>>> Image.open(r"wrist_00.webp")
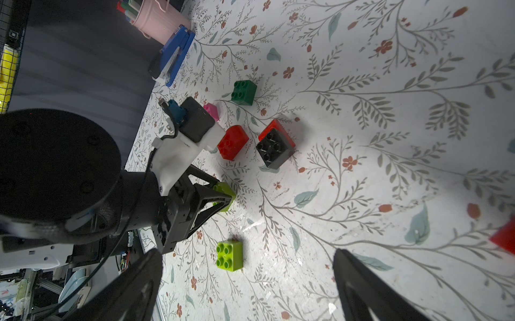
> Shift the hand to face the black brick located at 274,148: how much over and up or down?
The end effector points straight at the black brick located at 274,148 after shifting 1.0 in right and 0.2 in up.
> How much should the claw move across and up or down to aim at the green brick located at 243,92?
The sideways and vertical offset from the gripper's axis to the green brick located at 243,92 is 0.5 in left and 1.8 in up.
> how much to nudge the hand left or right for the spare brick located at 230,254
The left-right offset of the spare brick located at 230,254 with respect to the end effector is 1.1 in left.
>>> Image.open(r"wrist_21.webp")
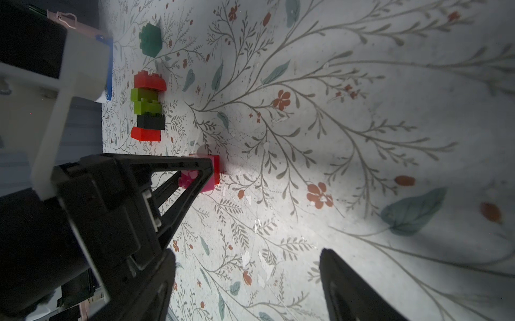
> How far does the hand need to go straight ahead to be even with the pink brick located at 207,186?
The along-axis distance from the fingertips to the pink brick located at 207,186 works out to 3.6 in.
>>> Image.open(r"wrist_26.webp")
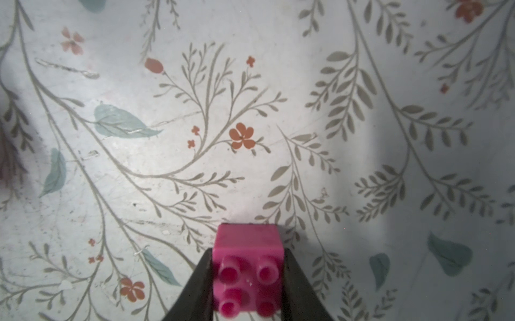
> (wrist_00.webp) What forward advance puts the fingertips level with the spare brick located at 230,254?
For the fingertips to be even with the spare brick located at 230,254, the arm must advance 4.0 in.
